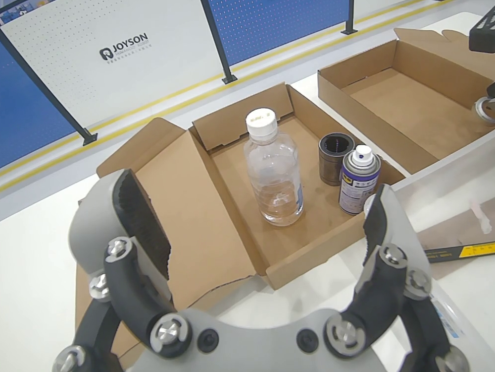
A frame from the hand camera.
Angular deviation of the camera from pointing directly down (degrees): 39°
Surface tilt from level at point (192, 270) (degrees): 10°
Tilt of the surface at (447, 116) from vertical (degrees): 89°
